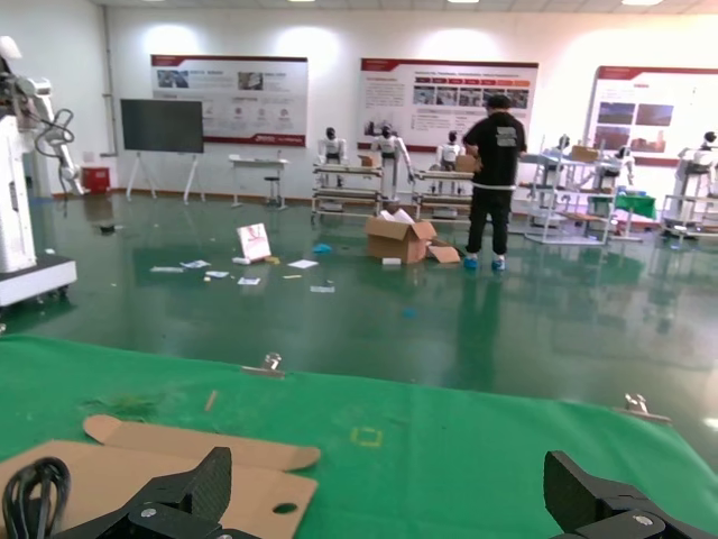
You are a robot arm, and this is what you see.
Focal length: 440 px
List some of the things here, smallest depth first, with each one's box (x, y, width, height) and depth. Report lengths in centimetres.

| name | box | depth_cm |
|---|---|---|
| open cardboard box | [0, 415, 321, 124] | 44.0 |
| metal clip | [616, 393, 56, 30] | 69.4 |
| metal clip | [242, 353, 43, 25] | 78.8 |
| humanoid robot | [0, 36, 84, 273] | 269.7 |
| white sign board | [238, 223, 33, 39] | 424.4 |
| flattened brown cardboard box | [365, 217, 71, 47] | 444.3 |
| humanoid robot | [663, 131, 55, 97] | 632.7 |
| humanoid robot | [591, 145, 44, 46] | 651.2 |
| wall poster | [586, 66, 132, 100] | 654.6 |
| humanoid robot | [371, 126, 42, 75] | 698.4 |
| humanoid robot | [431, 130, 35, 64] | 709.7 |
| humanoid robot | [317, 127, 30, 62] | 709.8 |
| wall poster | [358, 58, 180, 94] | 713.7 |
| wall poster | [151, 55, 158, 91] | 722.8 |
| black display screen | [121, 100, 83, 54] | 723.9 |
| red box | [82, 167, 28, 27] | 729.1 |
| white desk | [229, 155, 60, 54] | 738.6 |
| stool | [264, 176, 22, 34] | 754.6 |

